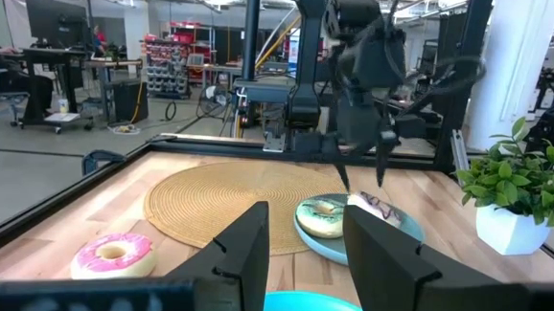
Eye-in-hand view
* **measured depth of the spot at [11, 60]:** 326 cm
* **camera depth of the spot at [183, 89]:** 453 cm
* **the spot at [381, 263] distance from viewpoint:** 8 cm
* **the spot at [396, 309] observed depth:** 7 cm
